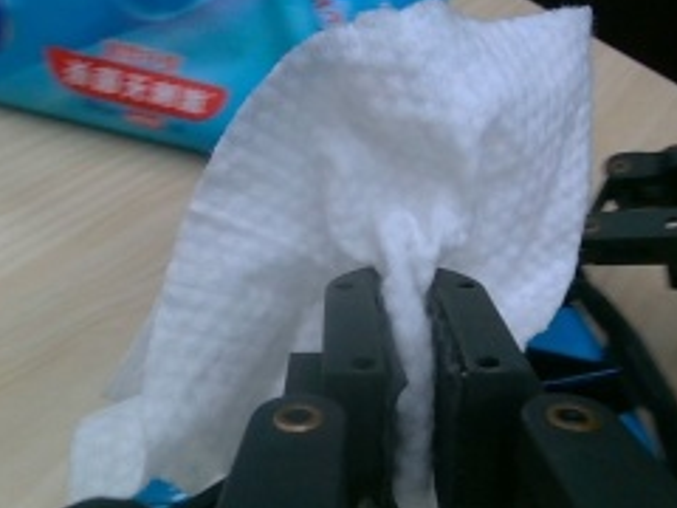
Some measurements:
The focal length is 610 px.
Pixel x=661, y=249 or pixel x=165, y=26, which one's closer?
Pixel x=661, y=249 is closer.
The white wipe at x=376, y=198: more than 7 inches from the lens or not? (yes/no)
No.
Could you estimate how far pixel x=517, y=77 is from the camera? A rough figure will do.
Somewhere near 4 inches.
Is it pixel x=83, y=283 or pixel x=464, y=424 that's closer to the camera?
Pixel x=464, y=424 is closer.
Check whether pixel x=537, y=297 lies at a greater depth than pixel x=55, y=218. (yes/no)
No.
